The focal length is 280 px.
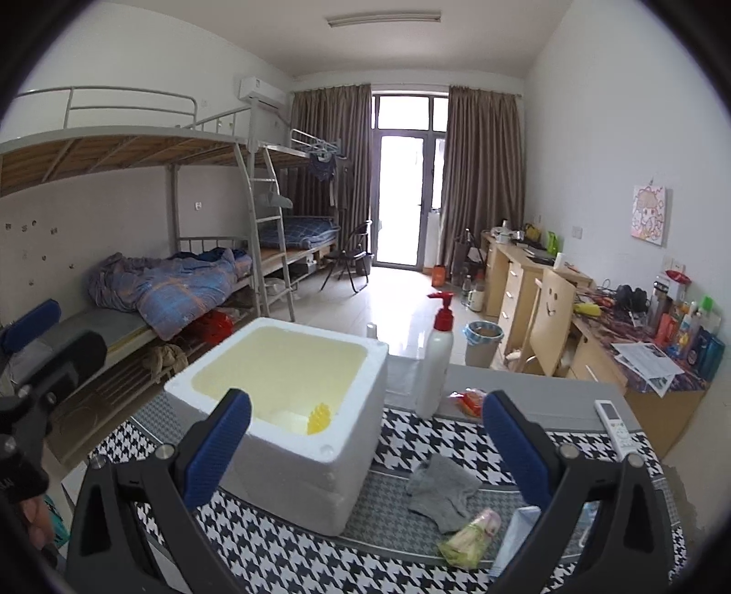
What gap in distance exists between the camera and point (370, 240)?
396.0cm

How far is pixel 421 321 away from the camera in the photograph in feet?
8.224

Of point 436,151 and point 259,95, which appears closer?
point 259,95

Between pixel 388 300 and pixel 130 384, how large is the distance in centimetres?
247.2

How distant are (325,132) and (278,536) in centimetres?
430.3

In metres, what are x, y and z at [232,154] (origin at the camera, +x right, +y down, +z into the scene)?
(-1.157, -1.360, 1.946)

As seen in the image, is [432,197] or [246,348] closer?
[246,348]

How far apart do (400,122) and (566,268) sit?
10.039 ft

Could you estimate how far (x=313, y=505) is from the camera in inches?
7.84

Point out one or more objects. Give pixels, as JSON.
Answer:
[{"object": "houndstooth worktop", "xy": [283, 555]}]

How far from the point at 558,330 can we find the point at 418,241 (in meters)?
3.123

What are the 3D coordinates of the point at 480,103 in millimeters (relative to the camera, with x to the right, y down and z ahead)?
(1537, -2804, 2763)

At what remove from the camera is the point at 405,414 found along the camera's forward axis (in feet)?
1.392

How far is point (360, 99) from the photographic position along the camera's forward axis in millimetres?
3121

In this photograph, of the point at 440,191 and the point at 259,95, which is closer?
the point at 259,95

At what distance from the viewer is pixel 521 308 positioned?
1671 millimetres

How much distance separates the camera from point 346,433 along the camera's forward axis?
18.9 centimetres

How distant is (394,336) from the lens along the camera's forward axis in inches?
88.39
